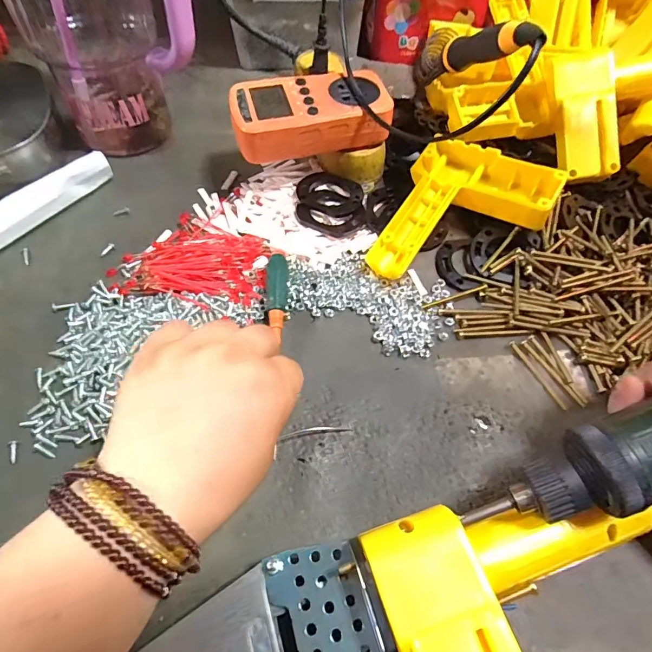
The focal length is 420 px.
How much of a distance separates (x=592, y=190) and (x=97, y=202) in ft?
1.513

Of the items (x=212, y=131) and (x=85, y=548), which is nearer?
(x=85, y=548)

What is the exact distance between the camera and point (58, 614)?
138mm

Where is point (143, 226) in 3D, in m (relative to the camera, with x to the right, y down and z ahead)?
(-0.157, -0.086, 0.362)

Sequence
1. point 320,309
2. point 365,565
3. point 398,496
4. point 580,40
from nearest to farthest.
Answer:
point 365,565 → point 398,496 → point 320,309 → point 580,40

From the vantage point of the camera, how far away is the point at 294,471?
25.7cm

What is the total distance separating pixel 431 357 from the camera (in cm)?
29.8

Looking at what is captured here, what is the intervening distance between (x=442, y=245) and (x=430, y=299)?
5.9cm

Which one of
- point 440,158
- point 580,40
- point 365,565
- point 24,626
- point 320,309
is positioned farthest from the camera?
point 580,40

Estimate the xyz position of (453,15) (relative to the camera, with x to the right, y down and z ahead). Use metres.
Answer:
(0.145, -0.354, 0.478)

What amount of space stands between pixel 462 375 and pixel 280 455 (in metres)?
0.134

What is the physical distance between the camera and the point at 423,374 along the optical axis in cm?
29.0

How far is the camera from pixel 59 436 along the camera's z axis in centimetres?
26.1

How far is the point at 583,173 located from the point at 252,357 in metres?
0.352

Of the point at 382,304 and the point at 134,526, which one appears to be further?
the point at 382,304

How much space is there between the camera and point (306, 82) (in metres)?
0.349

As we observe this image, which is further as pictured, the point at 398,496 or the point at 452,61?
the point at 452,61

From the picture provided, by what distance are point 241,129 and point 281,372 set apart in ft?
0.691

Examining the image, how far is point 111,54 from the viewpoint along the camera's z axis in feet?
1.212

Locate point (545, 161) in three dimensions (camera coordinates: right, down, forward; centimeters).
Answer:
(22.3, -16.7, 42.6)

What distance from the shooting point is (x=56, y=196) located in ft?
1.153

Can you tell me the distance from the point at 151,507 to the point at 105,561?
2.2 cm

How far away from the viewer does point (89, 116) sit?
14.94 inches
